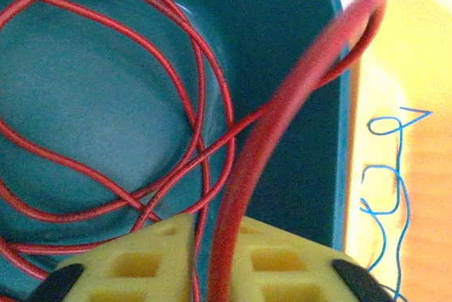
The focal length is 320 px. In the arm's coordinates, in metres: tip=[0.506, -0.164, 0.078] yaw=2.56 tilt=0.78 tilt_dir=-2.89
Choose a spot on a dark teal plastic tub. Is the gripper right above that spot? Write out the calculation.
Dark teal plastic tub: pixel (68, 81)
Going straight down, the gripper lands at: (146, 204)
Gap right in the image ≈ -0.031 m
Gap up in the image ≈ 0.050 m
Image right, in the arm's axes = (cos(yaw), sin(yaw)) = (cos(2.56), sin(2.56)) = (-0.836, 0.549)
Image up, in the arm's axes = (-sin(yaw), cos(yaw)) = (-0.549, -0.836)
Move = gap right · image right + gap up · image up = -0.031 · (-0.836, 0.549) + 0.050 · (-0.549, -0.836) = (-0.002, -0.059) m
Goal = tip + move = (0.506, -0.164) + (-0.002, -0.059) = (0.504, -0.223) m
Length of the move = √((-0.002)² + (-0.059)²) = 0.059 m
Lined up (within 0.02 m)? 0.059 ≥ 0.02, so no
